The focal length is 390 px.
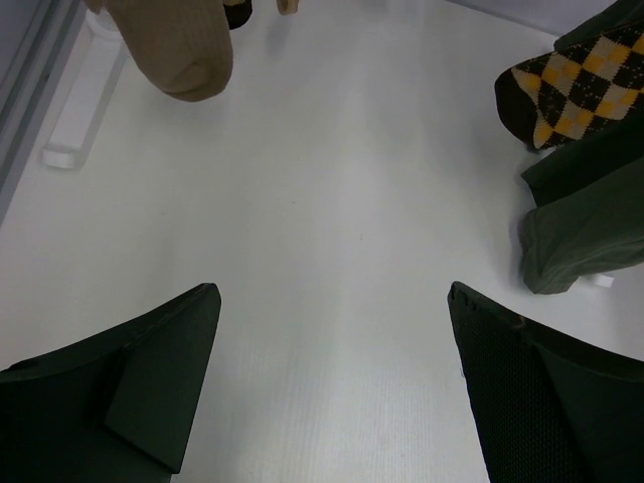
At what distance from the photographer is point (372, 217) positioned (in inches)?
18.21

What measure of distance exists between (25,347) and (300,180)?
306 millimetres

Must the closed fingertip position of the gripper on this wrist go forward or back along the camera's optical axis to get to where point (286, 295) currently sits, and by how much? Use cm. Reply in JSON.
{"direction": "forward", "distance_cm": 25.9}

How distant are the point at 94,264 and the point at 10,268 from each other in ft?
0.224

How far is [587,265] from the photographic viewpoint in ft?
1.317

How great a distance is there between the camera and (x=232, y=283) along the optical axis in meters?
0.399

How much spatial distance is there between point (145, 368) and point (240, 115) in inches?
16.34

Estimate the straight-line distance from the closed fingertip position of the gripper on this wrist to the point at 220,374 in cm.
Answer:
26.4

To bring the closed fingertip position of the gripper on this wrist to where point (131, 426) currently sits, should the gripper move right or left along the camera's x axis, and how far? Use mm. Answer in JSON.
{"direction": "left", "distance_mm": 45}

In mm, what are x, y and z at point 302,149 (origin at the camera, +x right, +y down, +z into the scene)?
(-30, -110, 468)

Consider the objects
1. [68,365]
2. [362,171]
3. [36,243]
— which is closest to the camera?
[68,365]

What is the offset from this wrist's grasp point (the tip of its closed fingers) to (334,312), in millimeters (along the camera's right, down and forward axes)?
(7, 55, 266)

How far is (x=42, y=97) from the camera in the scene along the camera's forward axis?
42.5cm

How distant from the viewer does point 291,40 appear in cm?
51.8

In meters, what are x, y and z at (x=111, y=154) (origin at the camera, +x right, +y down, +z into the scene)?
(-0.227, -0.092, 0.409)

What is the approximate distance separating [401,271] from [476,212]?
0.450 ft

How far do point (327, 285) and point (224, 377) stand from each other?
0.138 m

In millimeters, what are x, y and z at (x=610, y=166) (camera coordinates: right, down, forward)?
(321, -86, 441)

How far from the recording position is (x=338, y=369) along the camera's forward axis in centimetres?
39.7

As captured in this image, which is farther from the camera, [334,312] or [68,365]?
[334,312]

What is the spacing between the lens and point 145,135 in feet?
1.397

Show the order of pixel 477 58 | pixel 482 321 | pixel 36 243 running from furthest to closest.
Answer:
pixel 477 58, pixel 36 243, pixel 482 321

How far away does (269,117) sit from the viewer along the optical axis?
0.472m

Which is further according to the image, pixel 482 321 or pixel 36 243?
pixel 36 243

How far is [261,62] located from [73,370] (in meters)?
0.494

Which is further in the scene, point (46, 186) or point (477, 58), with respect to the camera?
point (477, 58)

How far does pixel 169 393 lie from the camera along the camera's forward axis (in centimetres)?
10.7
